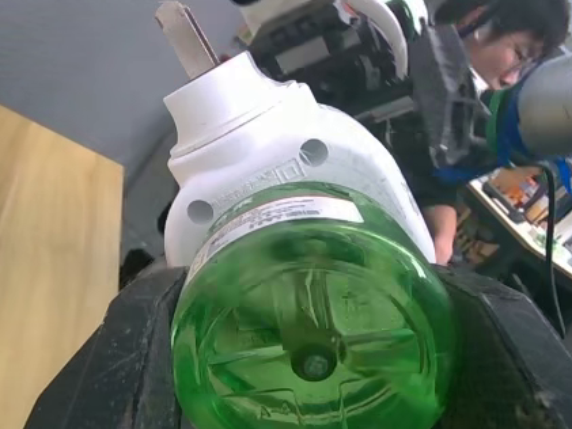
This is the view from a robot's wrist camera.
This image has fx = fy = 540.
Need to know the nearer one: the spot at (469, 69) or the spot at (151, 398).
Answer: The spot at (151, 398), I think.
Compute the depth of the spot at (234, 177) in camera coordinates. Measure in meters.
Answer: Estimated at 0.119 metres.
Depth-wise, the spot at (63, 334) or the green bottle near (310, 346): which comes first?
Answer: It's the green bottle near (310, 346).
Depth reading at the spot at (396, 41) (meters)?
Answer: That's 0.191 metres.
